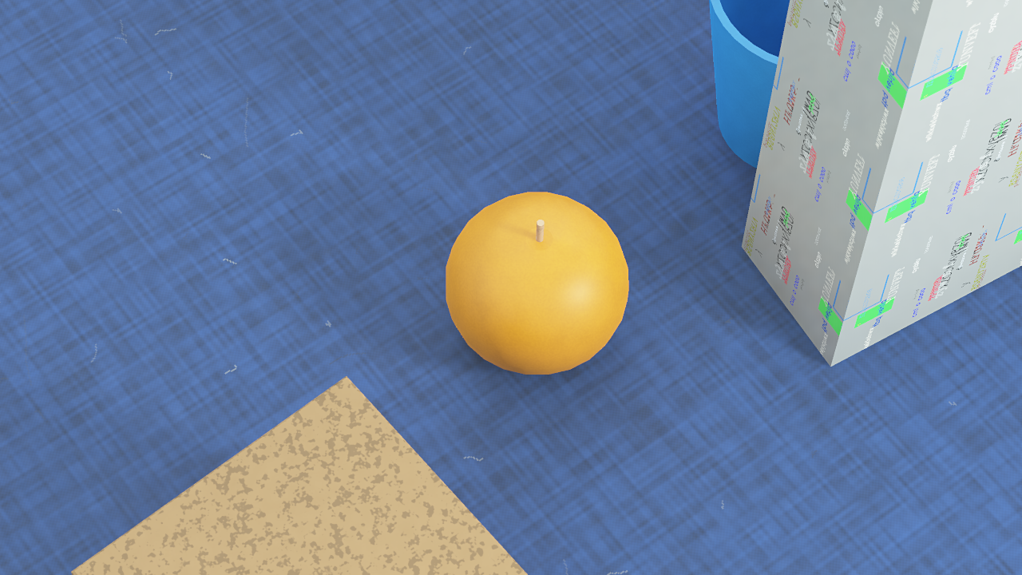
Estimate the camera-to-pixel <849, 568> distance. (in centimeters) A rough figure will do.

82 centimetres

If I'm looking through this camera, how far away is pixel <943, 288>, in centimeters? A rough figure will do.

85 centimetres

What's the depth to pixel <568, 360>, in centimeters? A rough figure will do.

82 centimetres

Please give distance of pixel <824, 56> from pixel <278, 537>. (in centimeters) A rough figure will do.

22 centimetres

